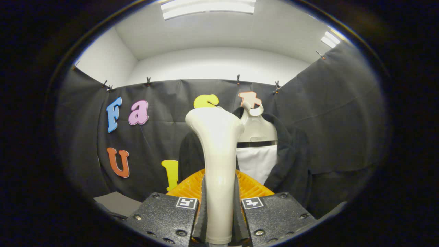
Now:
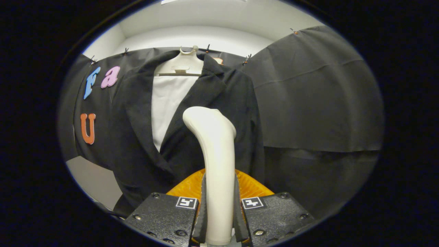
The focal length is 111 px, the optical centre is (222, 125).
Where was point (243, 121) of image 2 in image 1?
[307, 170]
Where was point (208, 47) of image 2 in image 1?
[238, 78]
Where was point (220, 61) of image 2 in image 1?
[254, 96]
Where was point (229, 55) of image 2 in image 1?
[259, 85]
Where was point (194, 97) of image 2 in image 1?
[283, 164]
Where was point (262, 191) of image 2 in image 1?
on the gripper
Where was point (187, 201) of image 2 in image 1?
on the gripper
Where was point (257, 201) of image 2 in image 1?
on the gripper
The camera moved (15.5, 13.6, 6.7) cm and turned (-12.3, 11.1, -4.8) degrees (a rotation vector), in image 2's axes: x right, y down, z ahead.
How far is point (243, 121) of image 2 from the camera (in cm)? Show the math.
In image 1: (307, 170)
Lens distortion: too large to triangulate
Estimated depth ≈ 25.2 cm
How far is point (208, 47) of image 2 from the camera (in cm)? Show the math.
In image 1: (238, 78)
Lens distortion: too large to triangulate
Estimated depth ≈ 76.4 cm
